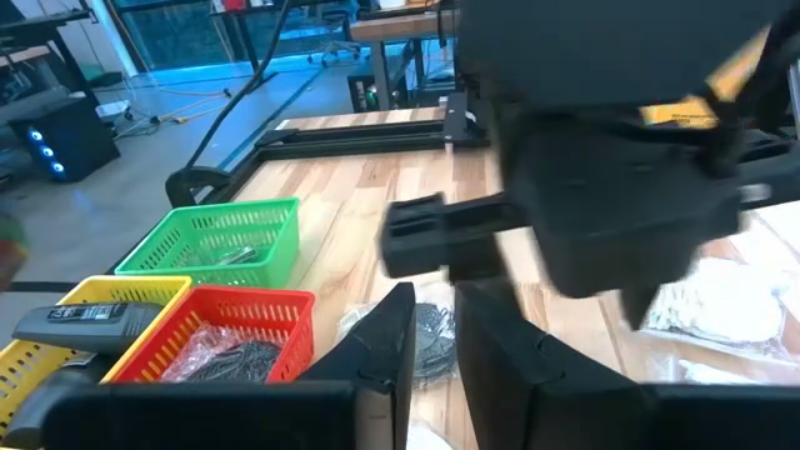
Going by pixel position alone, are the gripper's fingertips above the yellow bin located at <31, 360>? yes
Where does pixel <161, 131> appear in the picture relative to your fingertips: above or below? above
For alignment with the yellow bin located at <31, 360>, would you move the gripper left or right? left
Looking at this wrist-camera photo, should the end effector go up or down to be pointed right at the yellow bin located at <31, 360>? down
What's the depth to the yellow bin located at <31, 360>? about 31.7 centimetres
